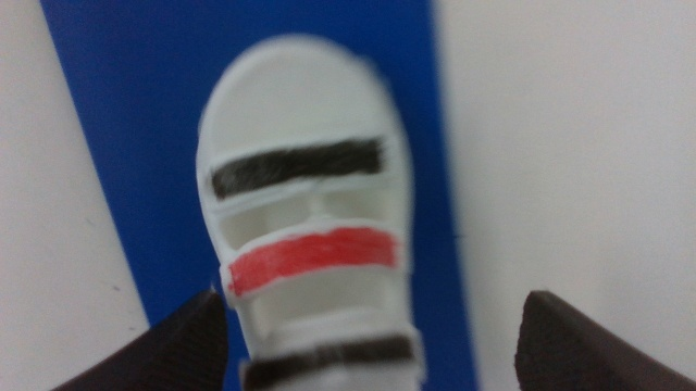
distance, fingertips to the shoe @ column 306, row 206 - 3 cm
